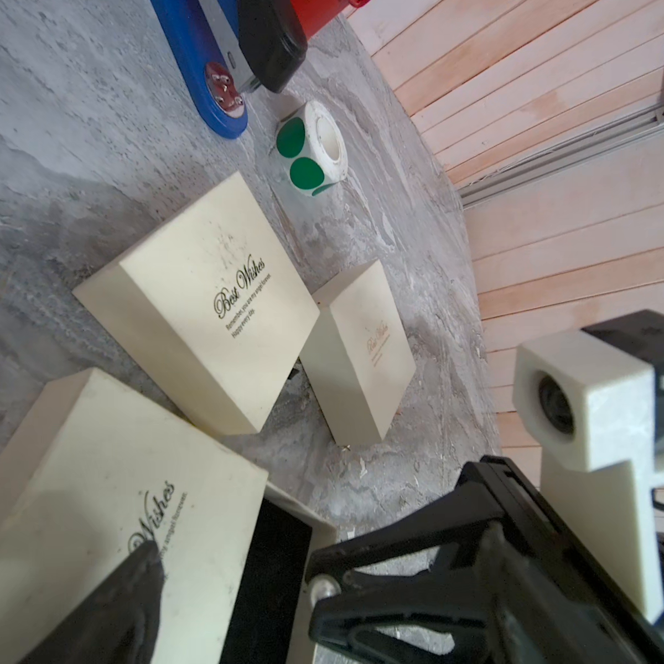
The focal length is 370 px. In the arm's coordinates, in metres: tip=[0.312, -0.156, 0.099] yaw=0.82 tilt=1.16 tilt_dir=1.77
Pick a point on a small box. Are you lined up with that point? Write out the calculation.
Small box: pixel (366, 356)
Going straight down, the gripper lands at: (200, 538)
Error right in the image ~ 0.113 m
Error up in the image ~ 0.090 m
Image right, in the arm's axes = (cos(yaw), sin(yaw)) = (cos(0.82), sin(0.82)) = (0.682, 0.731)
Image up, in the arm's axes = (-sin(yaw), cos(yaw)) = (-0.731, 0.682)
Move = error right * image right + error up * image up = 0.113 * (0.682, 0.731) + 0.090 * (-0.731, 0.682) = (0.011, 0.144) m
Goal = tip + move = (0.312, -0.156) + (0.011, 0.144) = (0.323, -0.012) m
Length of the move = sqrt(0.011**2 + 0.144**2) = 0.144 m
Lined up (within 0.02 m)? 0.144 >= 0.02, so no
